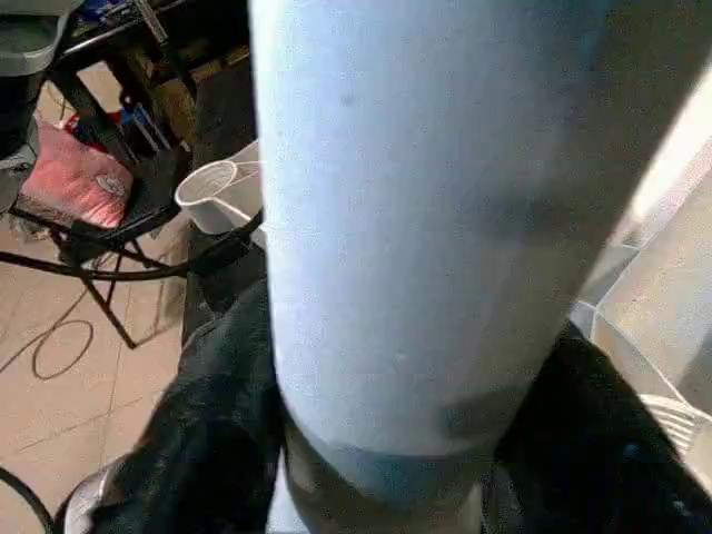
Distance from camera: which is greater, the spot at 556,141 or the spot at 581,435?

the spot at 581,435

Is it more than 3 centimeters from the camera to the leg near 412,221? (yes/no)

yes

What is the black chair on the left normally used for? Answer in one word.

Sitting

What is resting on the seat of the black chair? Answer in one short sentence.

A pink cushion is resting on the seat of the black chair.

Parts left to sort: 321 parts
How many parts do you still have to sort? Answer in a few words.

321 parts

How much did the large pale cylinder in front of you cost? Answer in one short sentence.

I can't tell its price from the photo.

